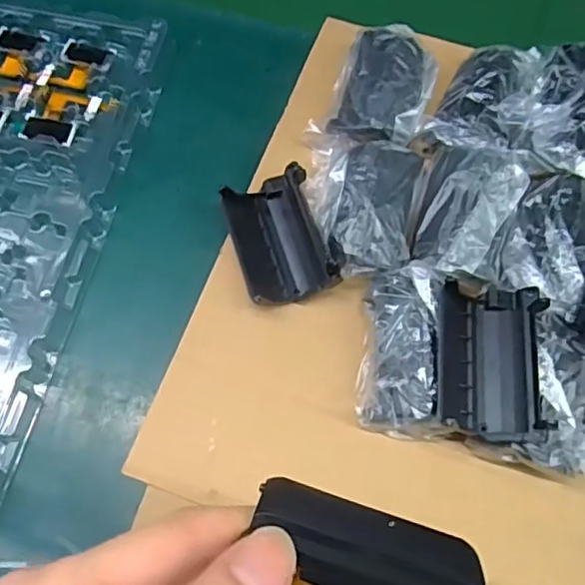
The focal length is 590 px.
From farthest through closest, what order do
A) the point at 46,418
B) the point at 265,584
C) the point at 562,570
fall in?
the point at 46,418 → the point at 562,570 → the point at 265,584

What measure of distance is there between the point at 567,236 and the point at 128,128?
0.248m

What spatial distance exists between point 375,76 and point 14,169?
0.702 ft

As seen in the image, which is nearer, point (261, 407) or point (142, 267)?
point (261, 407)

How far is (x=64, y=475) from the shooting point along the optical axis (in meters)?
0.285

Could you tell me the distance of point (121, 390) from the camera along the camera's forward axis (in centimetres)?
30.1

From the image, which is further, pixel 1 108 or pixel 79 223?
pixel 1 108

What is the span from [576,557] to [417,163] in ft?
0.676

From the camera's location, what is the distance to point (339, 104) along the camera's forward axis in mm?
335

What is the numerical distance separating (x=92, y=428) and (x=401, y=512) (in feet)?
0.508

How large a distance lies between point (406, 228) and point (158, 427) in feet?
0.524

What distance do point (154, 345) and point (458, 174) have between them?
0.598ft

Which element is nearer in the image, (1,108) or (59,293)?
(59,293)

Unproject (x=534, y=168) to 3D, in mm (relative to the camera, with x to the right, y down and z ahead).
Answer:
(127, -65, 310)

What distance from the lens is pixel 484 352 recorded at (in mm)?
281

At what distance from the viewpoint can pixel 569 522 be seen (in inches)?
10.72

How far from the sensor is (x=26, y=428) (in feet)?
0.949

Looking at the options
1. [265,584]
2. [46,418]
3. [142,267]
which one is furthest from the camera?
[142,267]

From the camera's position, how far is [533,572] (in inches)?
10.46

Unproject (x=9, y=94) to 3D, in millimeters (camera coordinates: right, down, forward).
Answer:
(-174, -122, 364)

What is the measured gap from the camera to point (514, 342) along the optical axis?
277 mm

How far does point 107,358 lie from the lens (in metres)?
0.309

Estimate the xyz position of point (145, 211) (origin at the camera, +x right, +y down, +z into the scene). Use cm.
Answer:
(-8.5, -4.7, 34.0)
